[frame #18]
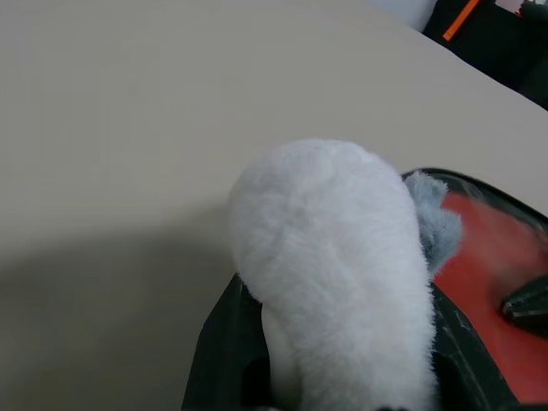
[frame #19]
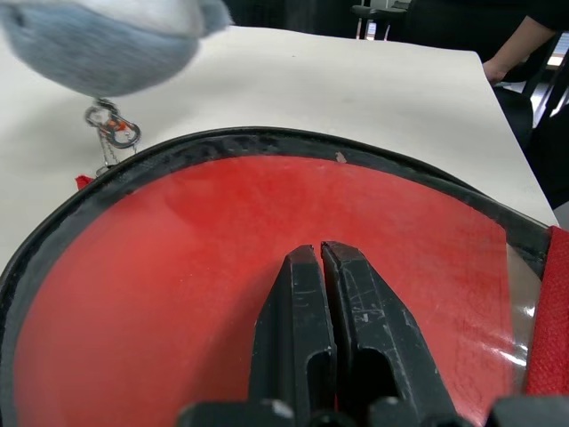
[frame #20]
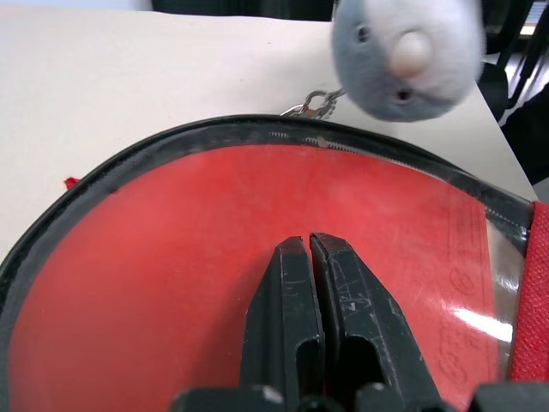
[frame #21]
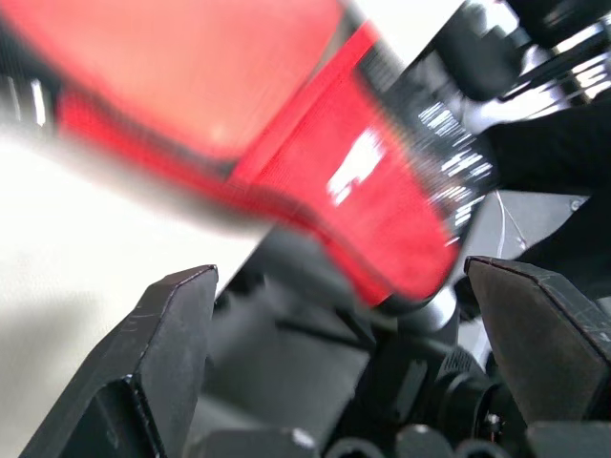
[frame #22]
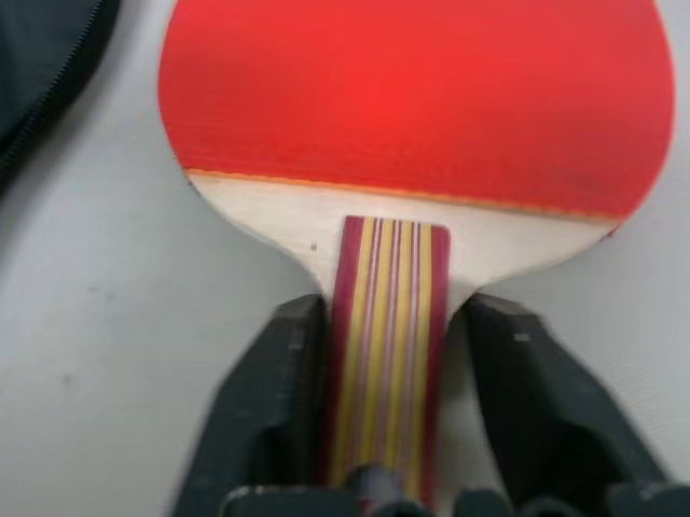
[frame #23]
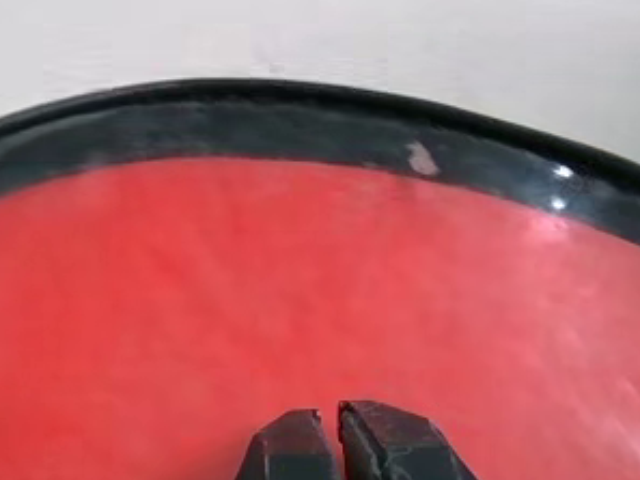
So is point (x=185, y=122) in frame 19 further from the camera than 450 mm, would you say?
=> No.
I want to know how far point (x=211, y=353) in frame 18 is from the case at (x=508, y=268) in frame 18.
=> 162 mm or so.
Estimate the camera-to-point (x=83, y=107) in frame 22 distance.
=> Looks like 127 mm.
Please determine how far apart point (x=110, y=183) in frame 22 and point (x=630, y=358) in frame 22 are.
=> Straight line: 142 mm.
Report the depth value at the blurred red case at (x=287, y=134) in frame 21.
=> Close to 166 mm.
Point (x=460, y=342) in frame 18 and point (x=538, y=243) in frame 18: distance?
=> Around 171 mm, point to point.
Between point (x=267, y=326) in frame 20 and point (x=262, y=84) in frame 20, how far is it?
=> They're about 204 mm apart.
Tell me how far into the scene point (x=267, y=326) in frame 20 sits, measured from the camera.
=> Approximately 63 mm.
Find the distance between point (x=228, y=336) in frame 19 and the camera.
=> That's 98 mm.
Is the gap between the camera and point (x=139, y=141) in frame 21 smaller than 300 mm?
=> Yes.
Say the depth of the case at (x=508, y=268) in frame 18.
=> The case at (x=508, y=268) in frame 18 sits about 170 mm away.
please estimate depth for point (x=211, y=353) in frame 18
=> Roughly 64 mm from the viewpoint.
